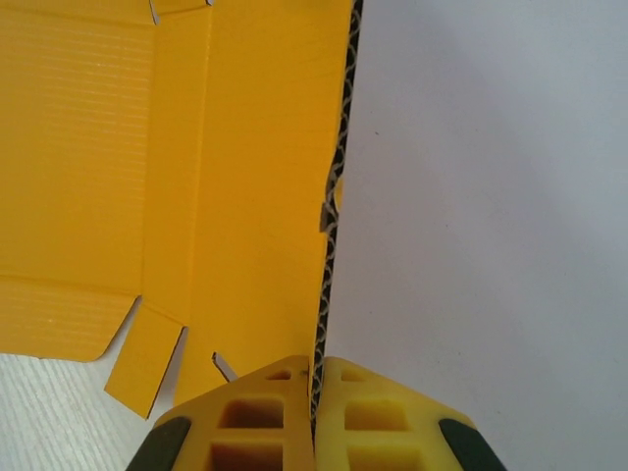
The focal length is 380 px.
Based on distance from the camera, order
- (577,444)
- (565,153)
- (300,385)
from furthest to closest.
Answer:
1. (565,153)
2. (577,444)
3. (300,385)

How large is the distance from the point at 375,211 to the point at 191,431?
0.185 m

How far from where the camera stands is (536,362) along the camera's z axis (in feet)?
0.707

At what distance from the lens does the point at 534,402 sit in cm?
20.9

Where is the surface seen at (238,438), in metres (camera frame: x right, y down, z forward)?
(-0.012, 0.032, 0.059)

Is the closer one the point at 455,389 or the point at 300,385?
the point at 300,385

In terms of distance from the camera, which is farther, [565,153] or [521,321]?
[565,153]

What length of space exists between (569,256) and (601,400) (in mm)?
83

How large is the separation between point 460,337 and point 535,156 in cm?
13.3

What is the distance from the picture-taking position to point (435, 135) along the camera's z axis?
250 millimetres

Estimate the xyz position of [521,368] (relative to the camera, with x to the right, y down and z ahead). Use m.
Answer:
(0.116, 0.075, 0.214)

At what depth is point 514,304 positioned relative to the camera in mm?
224

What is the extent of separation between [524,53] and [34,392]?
37.0 cm

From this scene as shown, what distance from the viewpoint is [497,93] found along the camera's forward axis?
0.868ft

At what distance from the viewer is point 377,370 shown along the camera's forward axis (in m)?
0.206

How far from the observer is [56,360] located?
0.190 meters

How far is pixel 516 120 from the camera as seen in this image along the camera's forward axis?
260 mm
